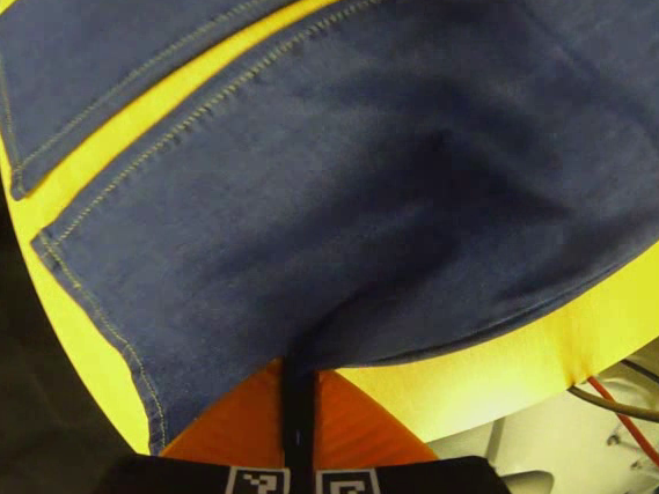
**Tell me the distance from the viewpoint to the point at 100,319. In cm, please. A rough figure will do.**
19cm.

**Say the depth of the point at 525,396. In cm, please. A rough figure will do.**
17cm.

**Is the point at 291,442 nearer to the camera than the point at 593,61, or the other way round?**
The point at 291,442.

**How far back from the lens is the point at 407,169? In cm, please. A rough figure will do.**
16cm.

